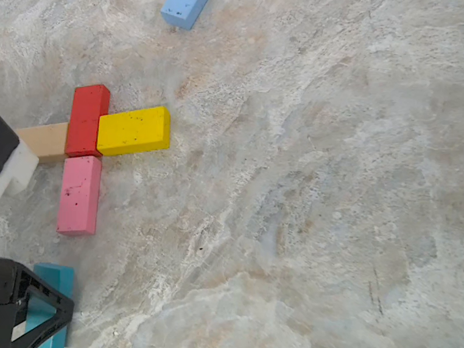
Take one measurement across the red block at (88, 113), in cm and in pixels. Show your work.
Physical size ≈ 6.3 cm
Endpoints: (81, 156), (93, 85)
Size in pixels = √((93 - 81)² + (156 - 85)²) = 72 px
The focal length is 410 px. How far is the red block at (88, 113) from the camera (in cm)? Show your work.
Distance = focal length × physical size / size in pixels = 410 × 6.3 / 72 = 35.9 cm
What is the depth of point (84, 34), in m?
0.417
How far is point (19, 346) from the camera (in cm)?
25.8
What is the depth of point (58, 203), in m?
0.362
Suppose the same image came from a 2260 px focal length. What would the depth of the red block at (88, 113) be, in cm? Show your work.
Distance = focal length × physical size / size in pixels = 2260 × 6.3 / 72 = 197.8 cm
